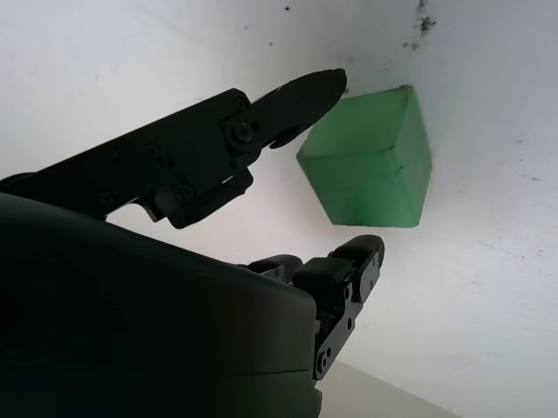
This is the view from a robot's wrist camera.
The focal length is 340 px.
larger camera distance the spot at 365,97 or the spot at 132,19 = the spot at 132,19
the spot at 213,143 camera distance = 0.090 m
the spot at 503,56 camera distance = 0.136 m
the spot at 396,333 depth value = 0.406 m
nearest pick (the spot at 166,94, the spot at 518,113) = the spot at 518,113
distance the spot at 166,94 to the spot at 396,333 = 0.355 m
